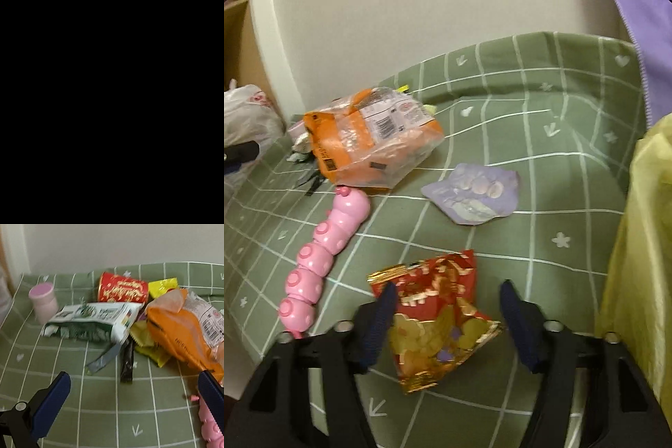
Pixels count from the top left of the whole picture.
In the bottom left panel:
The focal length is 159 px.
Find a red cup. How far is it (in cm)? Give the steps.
Position in the image: (122, 289)
Edges: (98, 286), (148, 288)
Size in pixels = √((148 - 98)² + (288 - 286)²) = 50 px
Actual size ≈ 8.3 cm
Distance from the camera = focal length · actual size / size in pixels = 159 · 8.3 / 50 = 26.4 cm
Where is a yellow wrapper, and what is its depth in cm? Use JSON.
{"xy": [163, 285], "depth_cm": 28.1}
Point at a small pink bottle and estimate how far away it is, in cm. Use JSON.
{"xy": [45, 302], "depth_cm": 24.2}
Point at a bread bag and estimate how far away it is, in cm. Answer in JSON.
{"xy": [187, 331], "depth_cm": 19.2}
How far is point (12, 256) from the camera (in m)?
0.21
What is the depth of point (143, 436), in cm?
16.1
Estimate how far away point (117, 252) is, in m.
0.28
